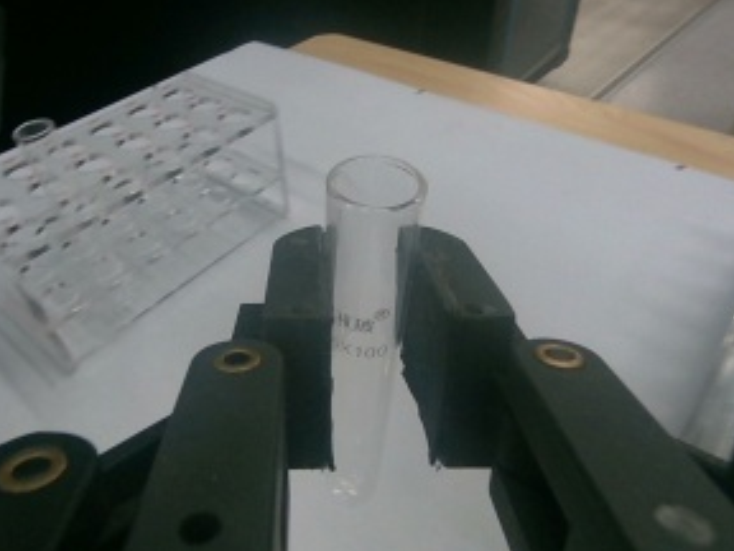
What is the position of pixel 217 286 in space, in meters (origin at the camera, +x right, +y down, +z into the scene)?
(-0.080, 0.006, 0.292)

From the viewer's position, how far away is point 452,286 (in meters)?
0.08

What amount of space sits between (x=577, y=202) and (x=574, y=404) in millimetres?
302

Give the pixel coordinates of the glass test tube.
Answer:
(370, 307)

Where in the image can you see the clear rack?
(110,205)

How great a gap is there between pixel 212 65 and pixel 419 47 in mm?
1049

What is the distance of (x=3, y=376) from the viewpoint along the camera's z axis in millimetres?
249

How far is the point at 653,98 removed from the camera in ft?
6.34

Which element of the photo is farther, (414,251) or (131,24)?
(131,24)

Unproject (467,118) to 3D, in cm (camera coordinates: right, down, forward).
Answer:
(7.5, -11.8, 42.4)

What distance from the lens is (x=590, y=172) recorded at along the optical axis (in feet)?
1.21

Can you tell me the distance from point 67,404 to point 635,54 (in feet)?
8.01

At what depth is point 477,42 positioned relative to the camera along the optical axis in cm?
146.7

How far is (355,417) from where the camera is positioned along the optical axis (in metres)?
0.10

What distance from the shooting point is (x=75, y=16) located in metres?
0.66

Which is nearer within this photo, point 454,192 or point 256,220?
point 256,220

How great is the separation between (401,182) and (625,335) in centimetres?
21.5

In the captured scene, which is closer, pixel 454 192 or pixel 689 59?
pixel 454 192

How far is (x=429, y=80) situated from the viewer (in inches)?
20.28
